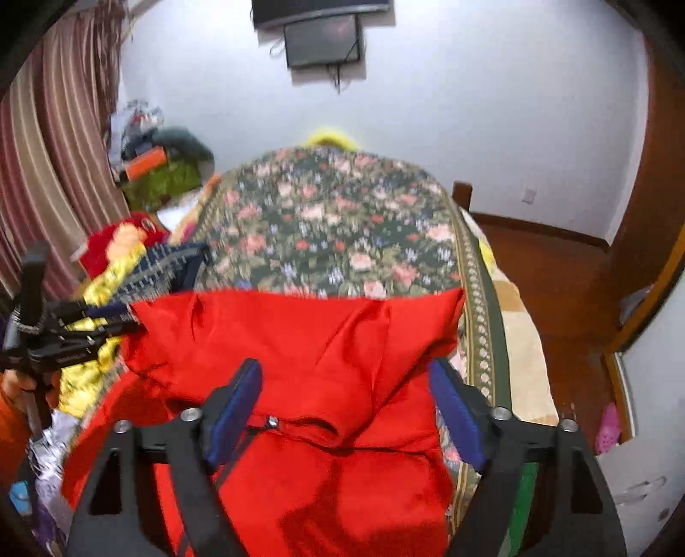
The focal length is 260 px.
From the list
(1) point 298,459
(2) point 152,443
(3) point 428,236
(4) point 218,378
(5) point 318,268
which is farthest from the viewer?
(3) point 428,236

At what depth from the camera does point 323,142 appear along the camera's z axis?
1398 millimetres

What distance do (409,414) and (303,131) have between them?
62.49 inches

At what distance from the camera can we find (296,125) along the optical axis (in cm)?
133.7

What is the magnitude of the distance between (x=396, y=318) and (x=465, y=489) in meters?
0.20

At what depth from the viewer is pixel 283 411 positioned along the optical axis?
0.24 m

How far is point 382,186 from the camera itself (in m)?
0.66

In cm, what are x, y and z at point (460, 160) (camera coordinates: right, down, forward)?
(66.9, -75.4, 129.9)

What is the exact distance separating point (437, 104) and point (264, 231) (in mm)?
1261

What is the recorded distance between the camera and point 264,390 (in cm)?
25.3

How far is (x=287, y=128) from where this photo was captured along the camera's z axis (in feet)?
4.46

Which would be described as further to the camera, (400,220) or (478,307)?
(400,220)

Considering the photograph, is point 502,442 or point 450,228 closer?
point 502,442

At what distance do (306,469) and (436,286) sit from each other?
31.2cm

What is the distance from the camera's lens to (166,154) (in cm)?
122.4

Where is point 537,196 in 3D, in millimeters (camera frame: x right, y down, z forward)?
(1243, -600, 1297)

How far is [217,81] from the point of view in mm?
1140

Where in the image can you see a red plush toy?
(111,244)
